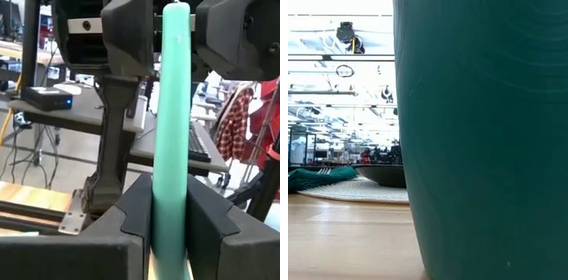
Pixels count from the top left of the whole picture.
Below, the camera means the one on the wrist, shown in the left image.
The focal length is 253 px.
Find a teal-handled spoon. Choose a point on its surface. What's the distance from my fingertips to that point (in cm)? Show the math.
Where the fingertips would meet: pixel (167, 186), depth ≈ 11.0 cm
Teal-handled spoon: pixel (171, 133), depth ≈ 8.6 cm
Forward = object depth - fingertip depth = 8.6 - 11.0 = -2.4 cm
Right of the fingertips ≈ -0.1 cm
Down from the fingertips ≈ -2.2 cm
Total distance = sqrt(forward^2 + right^2 + down^2) = sqrt((-2.4)^2 + (-0.1)^2 + (-2.2)^2) = 3.3 cm
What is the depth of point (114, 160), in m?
0.553
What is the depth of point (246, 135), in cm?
253.9
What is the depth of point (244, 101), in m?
2.571
